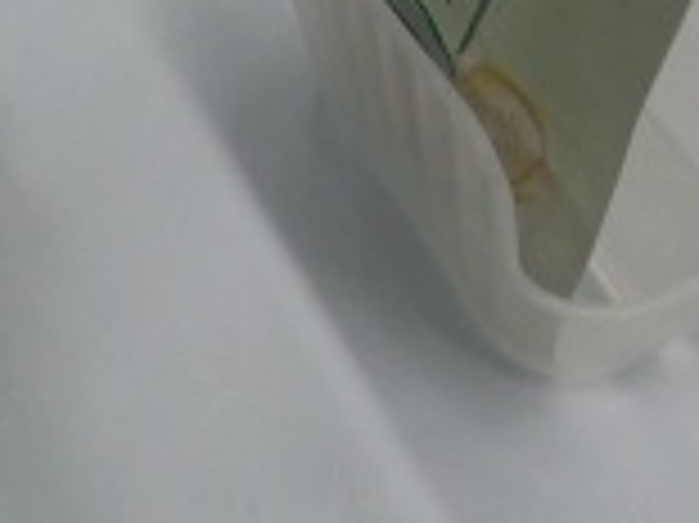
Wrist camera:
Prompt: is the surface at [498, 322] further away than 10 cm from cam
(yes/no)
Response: yes

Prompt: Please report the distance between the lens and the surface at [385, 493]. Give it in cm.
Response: 22.7

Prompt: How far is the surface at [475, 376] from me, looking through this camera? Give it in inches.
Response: 9.5

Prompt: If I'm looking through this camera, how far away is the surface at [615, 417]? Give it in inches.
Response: 9.2

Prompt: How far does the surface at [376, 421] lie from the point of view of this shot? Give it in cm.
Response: 23.6

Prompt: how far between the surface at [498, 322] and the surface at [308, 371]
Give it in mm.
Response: 50

